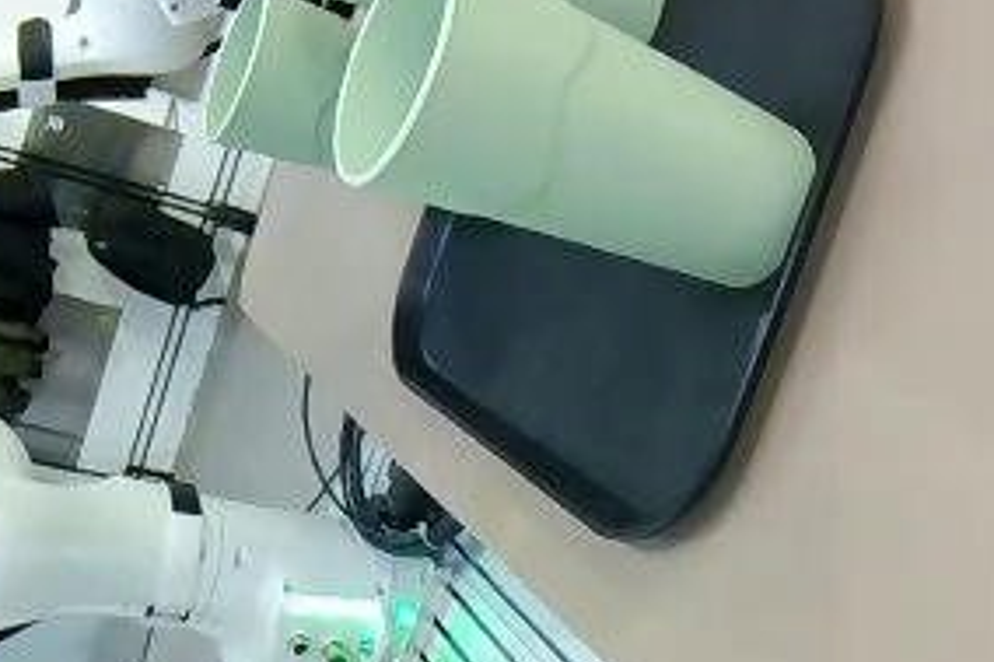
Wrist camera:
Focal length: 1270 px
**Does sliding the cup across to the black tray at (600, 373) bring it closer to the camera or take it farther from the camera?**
farther

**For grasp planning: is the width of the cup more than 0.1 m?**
no

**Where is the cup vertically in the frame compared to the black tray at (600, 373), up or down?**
up

